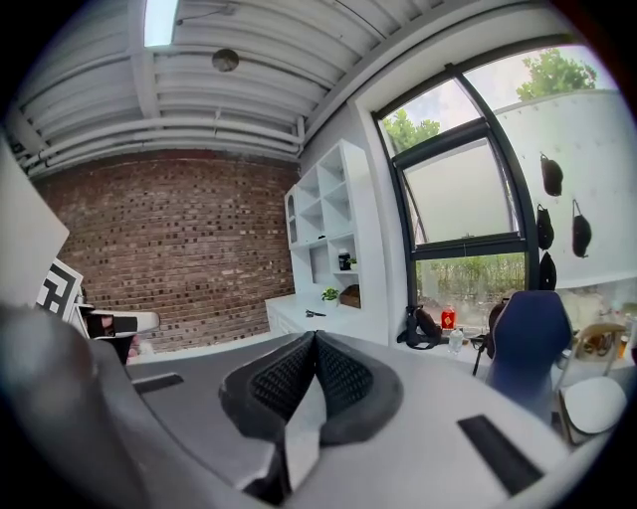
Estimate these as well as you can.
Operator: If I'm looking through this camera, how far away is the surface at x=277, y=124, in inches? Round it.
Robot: The distance between the lens and the surface at x=277, y=124 is 60 inches.
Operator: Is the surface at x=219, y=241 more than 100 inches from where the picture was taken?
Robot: Nope
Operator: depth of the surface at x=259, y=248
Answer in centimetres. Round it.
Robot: The surface at x=259, y=248 appears at a camera distance of 158 centimetres.
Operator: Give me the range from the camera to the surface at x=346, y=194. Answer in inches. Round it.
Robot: Relative to the camera, the surface at x=346, y=194 sits at a depth of 42 inches.
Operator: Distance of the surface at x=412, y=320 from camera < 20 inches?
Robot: Nope
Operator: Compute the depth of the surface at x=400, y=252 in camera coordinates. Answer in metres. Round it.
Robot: Along the camera's viewing axis, the surface at x=400, y=252 is 1.11 metres out.
